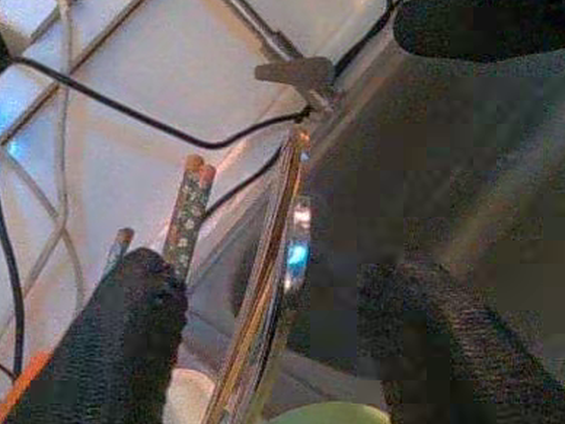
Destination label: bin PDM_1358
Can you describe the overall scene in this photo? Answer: Dark, textured gripper fingers reach in from the edges over a cluttered work area. Several slim items stand upright between them, with cables running across a pale surface on the left and a dark, smooth area on the right.
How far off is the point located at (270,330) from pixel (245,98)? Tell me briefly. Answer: Around 50.5 cm, point to point.
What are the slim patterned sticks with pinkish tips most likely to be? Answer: Pencils with erasers
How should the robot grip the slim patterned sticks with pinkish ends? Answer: Gently, around their sides
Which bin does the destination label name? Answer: The destination label names bin PDM_1358.
